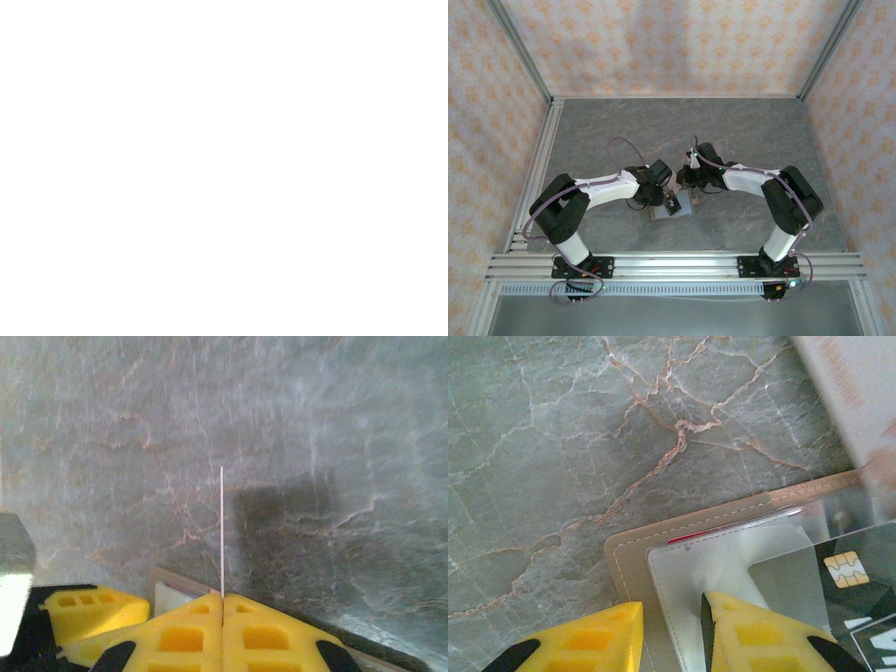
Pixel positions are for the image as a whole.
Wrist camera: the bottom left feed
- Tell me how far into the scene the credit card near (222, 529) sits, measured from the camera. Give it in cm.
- 15.5 cm
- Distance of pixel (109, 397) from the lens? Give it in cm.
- 22.1 cm
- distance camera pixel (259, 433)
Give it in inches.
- 5.3 in
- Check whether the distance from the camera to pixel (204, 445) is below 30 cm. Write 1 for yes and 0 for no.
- 1
